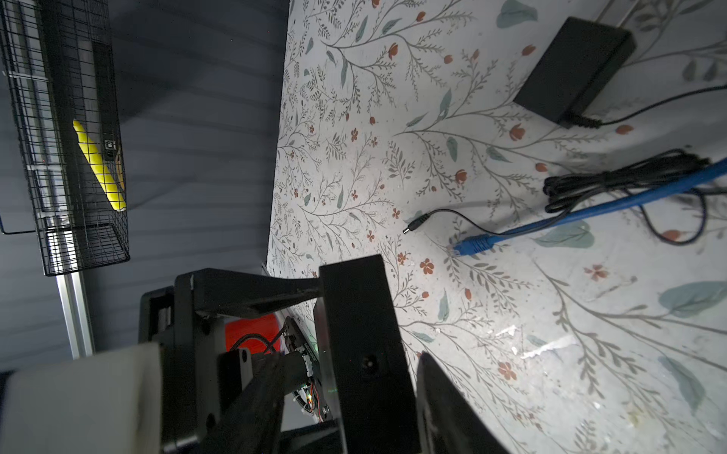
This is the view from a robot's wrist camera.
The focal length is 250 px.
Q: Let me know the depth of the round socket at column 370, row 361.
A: About 9.3 centimeters
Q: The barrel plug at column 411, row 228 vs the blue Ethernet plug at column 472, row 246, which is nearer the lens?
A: The blue Ethernet plug
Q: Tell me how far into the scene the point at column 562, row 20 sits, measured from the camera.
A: About 17.3 centimeters
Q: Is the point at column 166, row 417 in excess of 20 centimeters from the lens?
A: No
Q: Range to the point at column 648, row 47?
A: About 14.4 centimeters
